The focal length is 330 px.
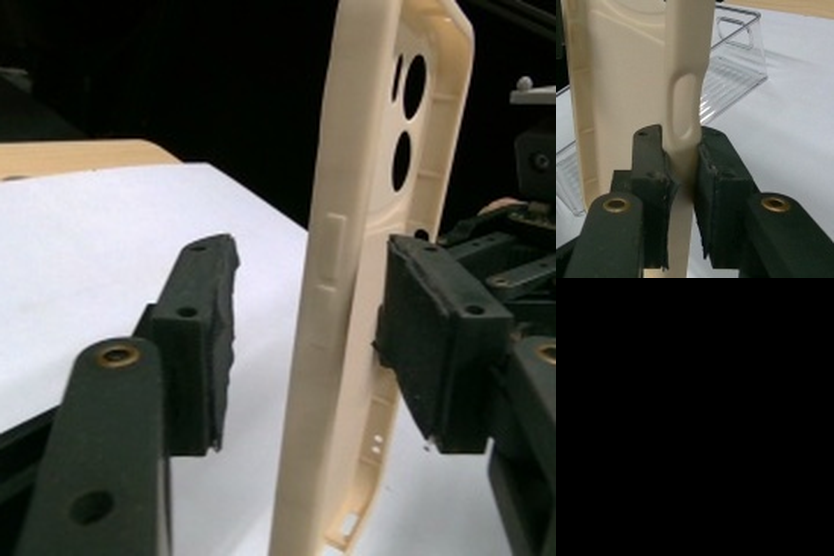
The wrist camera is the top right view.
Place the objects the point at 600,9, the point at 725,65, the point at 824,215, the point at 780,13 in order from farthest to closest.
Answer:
the point at 780,13
the point at 725,65
the point at 824,215
the point at 600,9

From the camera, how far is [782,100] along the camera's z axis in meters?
0.338

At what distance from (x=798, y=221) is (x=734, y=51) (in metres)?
0.381

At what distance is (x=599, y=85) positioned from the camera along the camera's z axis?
0.124 m

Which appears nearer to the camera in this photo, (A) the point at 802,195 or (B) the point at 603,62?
(B) the point at 603,62

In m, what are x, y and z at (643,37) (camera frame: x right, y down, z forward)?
(-0.014, -0.028, 0.088)

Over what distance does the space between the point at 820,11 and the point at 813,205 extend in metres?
0.332

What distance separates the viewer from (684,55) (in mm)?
66

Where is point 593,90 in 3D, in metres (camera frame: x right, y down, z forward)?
(-0.042, -0.020, 0.130)

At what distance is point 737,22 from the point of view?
0.353 meters

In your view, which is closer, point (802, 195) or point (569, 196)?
point (802, 195)

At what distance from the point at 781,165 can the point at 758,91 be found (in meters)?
0.103

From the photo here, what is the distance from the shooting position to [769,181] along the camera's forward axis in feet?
0.899

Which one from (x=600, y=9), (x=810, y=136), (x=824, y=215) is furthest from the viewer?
(x=810, y=136)

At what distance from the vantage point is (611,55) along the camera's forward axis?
0.104 meters

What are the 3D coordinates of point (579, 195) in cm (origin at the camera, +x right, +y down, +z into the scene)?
(-11.5, 5.6, 31.6)

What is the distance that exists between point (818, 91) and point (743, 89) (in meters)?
0.073

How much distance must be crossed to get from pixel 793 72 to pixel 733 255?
31.7cm

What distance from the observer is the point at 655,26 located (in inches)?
3.31

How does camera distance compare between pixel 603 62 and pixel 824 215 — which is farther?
pixel 824 215

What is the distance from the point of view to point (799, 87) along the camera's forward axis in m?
0.345

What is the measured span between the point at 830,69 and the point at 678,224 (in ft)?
1.010

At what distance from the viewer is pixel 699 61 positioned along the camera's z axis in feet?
0.224
